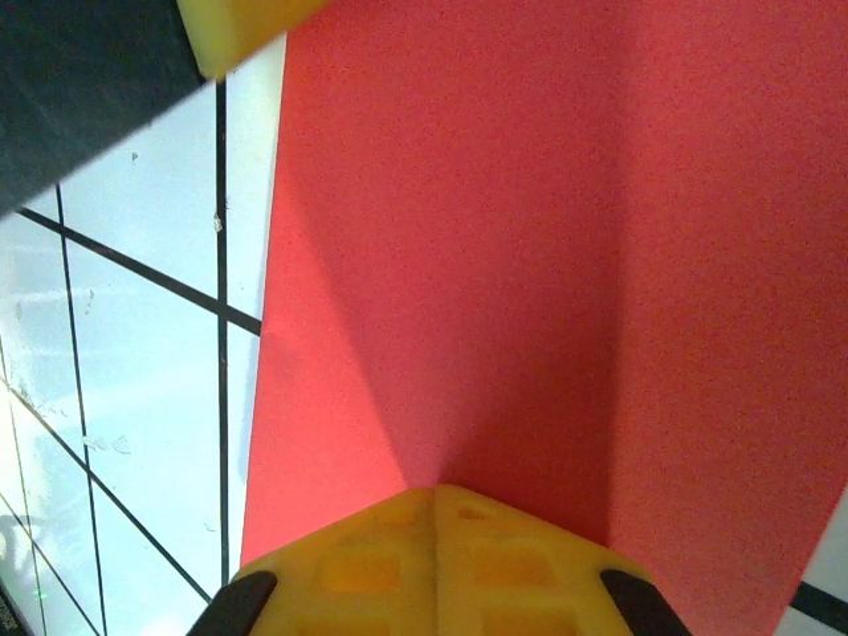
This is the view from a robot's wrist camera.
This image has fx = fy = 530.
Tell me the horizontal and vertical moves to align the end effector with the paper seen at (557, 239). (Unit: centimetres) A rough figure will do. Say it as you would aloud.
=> Right two centimetres; up five centimetres.
